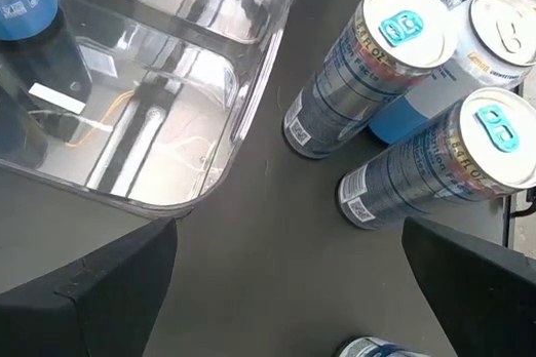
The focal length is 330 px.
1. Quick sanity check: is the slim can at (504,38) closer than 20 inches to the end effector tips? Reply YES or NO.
YES
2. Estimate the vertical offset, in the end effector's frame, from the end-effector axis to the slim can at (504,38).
up: 2.6 inches
